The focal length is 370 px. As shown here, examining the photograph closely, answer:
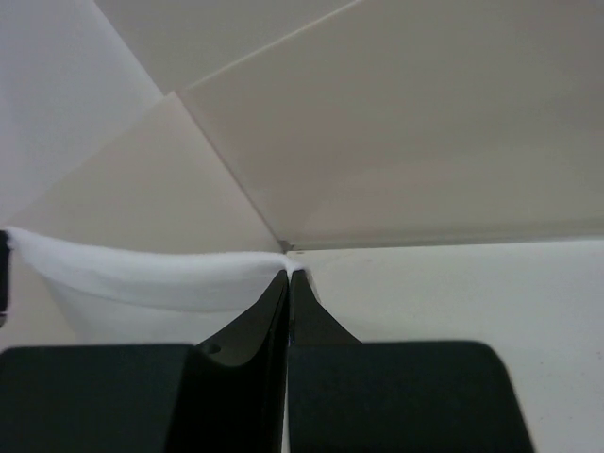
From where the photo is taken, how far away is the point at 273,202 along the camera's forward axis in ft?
3.551

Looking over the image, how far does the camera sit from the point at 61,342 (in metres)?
0.685

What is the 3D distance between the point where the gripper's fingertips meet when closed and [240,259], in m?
0.108

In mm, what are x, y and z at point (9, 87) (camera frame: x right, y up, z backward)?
(-519, 252, -648)

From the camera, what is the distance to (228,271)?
25.6 cm

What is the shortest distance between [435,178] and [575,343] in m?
0.382

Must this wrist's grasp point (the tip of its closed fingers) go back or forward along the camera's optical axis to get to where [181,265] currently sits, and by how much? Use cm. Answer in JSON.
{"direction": "forward", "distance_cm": 13.2}

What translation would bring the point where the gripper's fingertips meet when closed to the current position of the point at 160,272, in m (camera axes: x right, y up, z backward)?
(-0.107, -0.014, -0.142)

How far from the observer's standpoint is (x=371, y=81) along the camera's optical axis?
0.677 m

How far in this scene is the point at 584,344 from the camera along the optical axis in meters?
0.567

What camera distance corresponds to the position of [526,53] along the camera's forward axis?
0.540 meters

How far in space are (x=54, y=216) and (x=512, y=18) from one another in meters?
0.840

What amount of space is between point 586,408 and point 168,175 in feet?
2.962

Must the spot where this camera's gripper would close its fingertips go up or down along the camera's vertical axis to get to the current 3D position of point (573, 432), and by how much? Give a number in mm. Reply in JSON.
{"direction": "down", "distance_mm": 255}

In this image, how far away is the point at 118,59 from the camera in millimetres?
804

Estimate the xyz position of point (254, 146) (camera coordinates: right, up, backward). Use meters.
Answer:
(-0.124, 0.210, -0.938)

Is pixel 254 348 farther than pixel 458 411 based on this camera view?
Yes

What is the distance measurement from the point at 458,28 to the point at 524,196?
35.5 cm

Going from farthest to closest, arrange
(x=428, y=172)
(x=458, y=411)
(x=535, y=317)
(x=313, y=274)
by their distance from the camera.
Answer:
1. (x=313, y=274)
2. (x=428, y=172)
3. (x=535, y=317)
4. (x=458, y=411)

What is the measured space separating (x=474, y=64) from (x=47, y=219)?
0.799m

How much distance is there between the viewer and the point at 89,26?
0.755 metres

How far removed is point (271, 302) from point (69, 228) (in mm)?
765

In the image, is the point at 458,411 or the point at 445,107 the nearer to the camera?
the point at 458,411

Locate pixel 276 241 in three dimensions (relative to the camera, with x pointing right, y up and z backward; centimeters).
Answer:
(-8.9, -3.6, -119.9)

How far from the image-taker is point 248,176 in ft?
3.397

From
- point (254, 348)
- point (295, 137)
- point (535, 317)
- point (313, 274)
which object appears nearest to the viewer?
point (254, 348)
